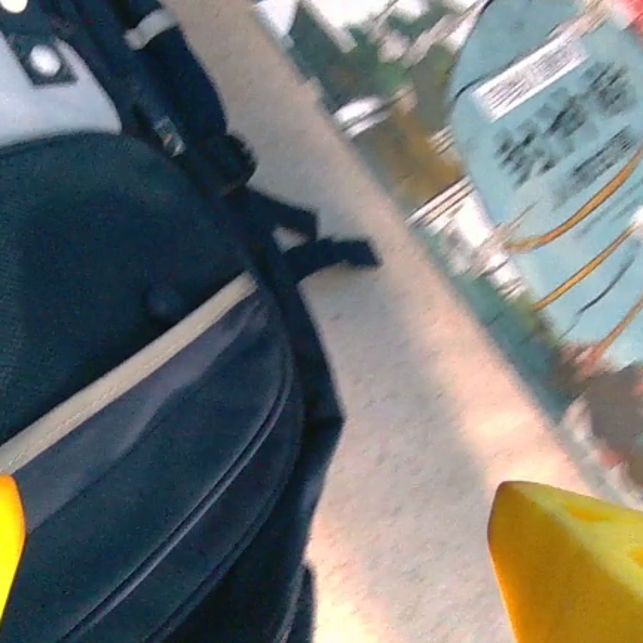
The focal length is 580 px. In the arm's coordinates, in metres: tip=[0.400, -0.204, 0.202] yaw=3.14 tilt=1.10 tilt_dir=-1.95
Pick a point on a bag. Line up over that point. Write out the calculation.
Bag: at (33, 276)
Spot straight below the gripper: (32, 559)
Offset right in the picture ≈ -0.019 m
Offset up in the picture ≈ 0.093 m
Picture right, in the arm's axes = (cos(yaw), sin(yaw)) = (cos(3.14), sin(3.14)) = (-1.000, 0.002)
Picture up, in the arm's axes = (-sin(yaw), cos(yaw)) = (-0.002, -1.000)
Move = offset right × picture right + offset up × picture up = -0.019 × (-1.000, 0.002) + 0.093 × (-0.002, -1.000) = (0.019, -0.093) m
Goal = tip + move = (0.400, -0.204) + (0.019, -0.093) = (0.419, -0.297) m
Length of the move = √(0.019² + (-0.093)²) = 0.095 m
Lined up before moving (within 0.02 m)? 0.095 ≥ 0.02, so no
